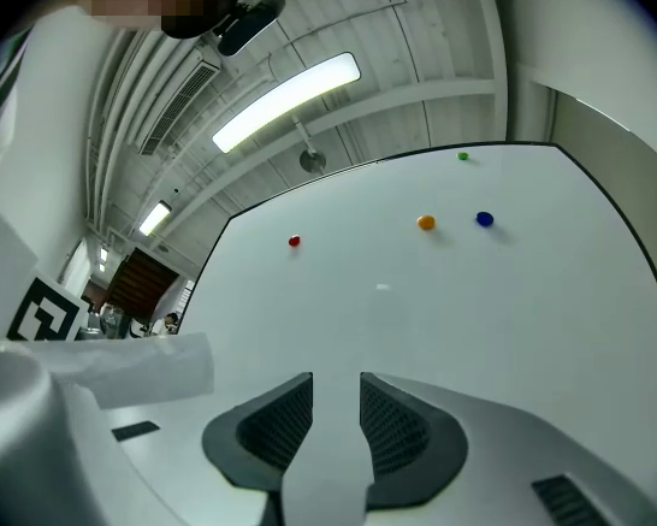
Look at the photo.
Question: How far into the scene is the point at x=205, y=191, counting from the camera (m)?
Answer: I'd say 1.869 m.

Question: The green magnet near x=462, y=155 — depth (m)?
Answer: That's 0.342 m.

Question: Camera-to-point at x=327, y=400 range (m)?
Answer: Roughly 0.198 m.

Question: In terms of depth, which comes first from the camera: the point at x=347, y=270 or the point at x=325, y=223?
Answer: Looks like the point at x=347, y=270.

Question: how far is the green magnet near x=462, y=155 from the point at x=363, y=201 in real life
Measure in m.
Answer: ~0.273 m

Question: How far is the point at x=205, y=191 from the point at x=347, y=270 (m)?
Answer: Looks like 2.314 m.

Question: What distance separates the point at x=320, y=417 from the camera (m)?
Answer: The depth is 0.187 m.

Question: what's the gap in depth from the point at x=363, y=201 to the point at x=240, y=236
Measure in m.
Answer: The gap is 0.203 m.

